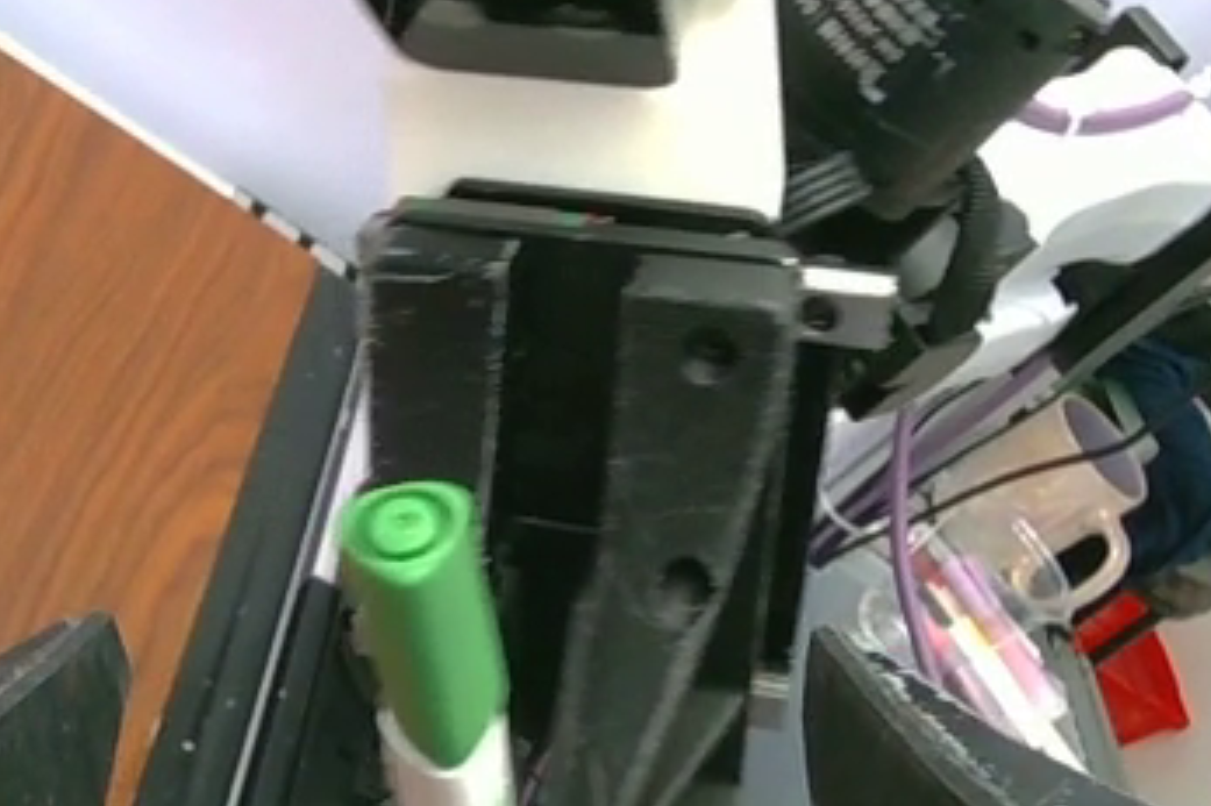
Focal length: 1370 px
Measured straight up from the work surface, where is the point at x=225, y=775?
around 0.0 centimetres
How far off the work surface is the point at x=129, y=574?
around 0.0 centimetres
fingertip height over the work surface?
around 27.3 centimetres
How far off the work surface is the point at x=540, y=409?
around 26.6 centimetres
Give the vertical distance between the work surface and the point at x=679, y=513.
around 27.9 centimetres
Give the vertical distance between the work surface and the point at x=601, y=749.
around 25.5 centimetres
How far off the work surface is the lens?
around 36.9 centimetres
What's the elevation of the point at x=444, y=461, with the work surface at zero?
around 25.8 centimetres
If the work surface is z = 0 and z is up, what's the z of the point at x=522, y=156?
around 28.9 centimetres
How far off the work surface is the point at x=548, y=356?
around 27.4 centimetres
